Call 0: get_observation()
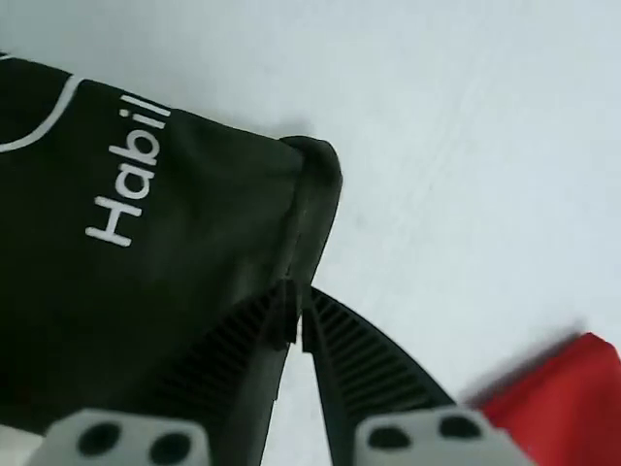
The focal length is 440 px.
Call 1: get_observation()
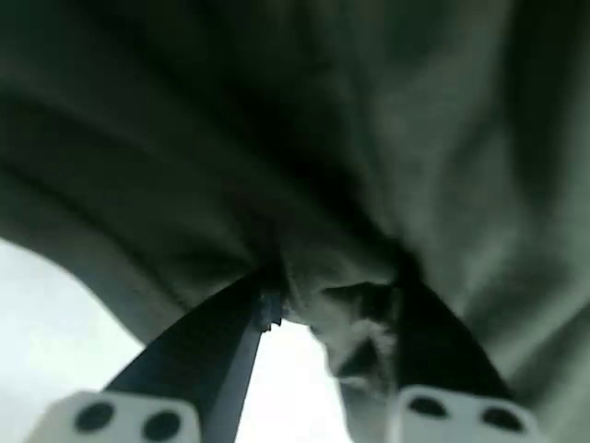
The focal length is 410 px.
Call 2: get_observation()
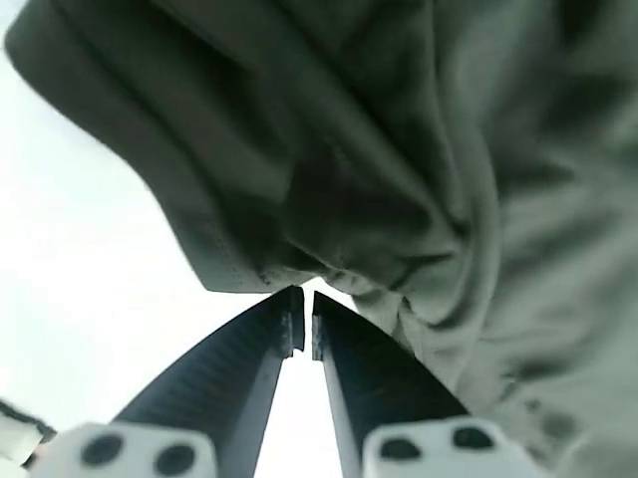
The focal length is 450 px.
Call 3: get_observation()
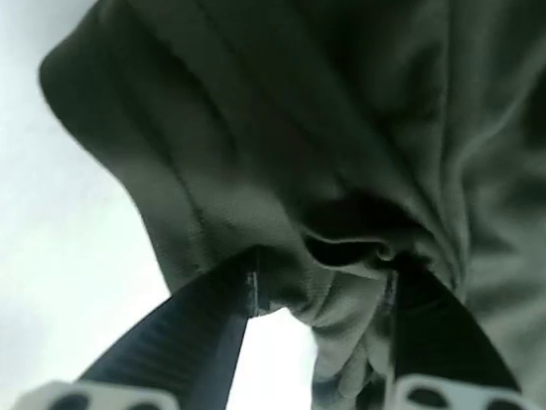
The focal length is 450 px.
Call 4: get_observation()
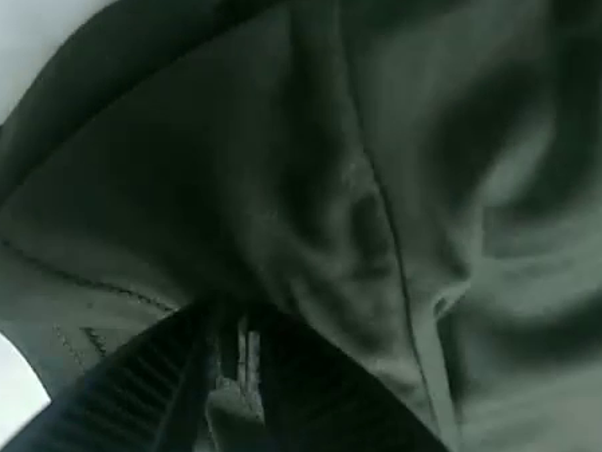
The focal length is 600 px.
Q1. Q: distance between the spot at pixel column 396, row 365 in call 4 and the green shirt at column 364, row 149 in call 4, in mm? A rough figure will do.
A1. 54 mm

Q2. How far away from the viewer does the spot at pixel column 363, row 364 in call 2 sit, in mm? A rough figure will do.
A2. 100 mm

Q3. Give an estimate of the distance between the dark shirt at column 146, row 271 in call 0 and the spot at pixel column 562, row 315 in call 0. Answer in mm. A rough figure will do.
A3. 209 mm

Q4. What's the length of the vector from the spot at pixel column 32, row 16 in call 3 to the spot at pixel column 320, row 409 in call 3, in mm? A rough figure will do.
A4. 162 mm

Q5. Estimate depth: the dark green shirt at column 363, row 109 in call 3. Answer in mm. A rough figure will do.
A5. 116 mm

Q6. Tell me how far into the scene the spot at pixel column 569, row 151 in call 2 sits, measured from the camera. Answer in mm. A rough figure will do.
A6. 118 mm

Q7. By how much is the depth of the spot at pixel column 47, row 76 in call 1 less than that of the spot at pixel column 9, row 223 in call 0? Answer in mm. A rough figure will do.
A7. 61 mm

